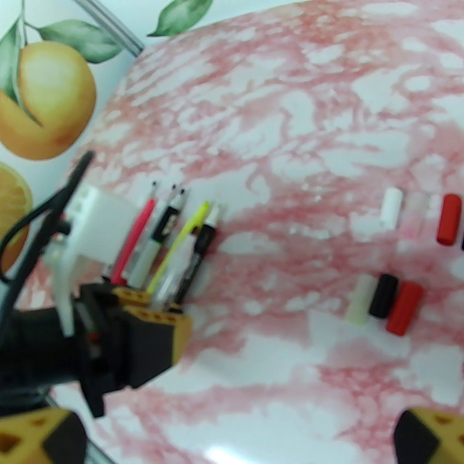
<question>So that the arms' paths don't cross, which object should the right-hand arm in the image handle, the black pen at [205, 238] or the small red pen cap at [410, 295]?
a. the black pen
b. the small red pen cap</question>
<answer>b.</answer>
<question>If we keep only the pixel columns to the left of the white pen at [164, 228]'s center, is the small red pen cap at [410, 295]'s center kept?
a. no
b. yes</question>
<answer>a.</answer>
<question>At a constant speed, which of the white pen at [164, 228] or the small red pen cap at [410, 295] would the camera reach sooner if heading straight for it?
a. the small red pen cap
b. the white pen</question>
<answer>a.</answer>
